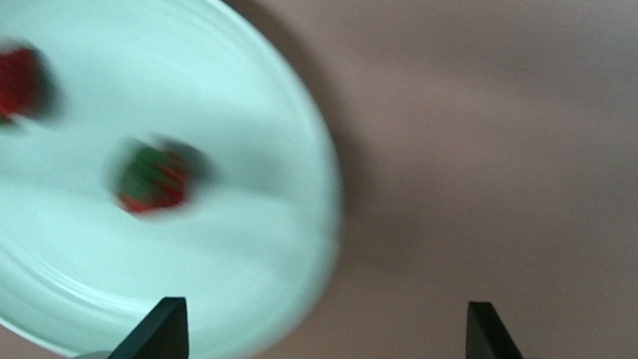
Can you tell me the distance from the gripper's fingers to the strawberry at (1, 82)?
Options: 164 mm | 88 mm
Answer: 164 mm
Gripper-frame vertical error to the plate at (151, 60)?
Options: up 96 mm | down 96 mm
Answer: up 96 mm
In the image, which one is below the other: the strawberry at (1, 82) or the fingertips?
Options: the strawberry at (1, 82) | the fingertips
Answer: the fingertips
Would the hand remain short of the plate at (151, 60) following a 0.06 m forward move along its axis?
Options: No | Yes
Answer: No
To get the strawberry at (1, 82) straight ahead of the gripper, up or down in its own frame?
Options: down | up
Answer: up
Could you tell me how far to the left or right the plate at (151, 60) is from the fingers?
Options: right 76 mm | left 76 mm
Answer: left 76 mm
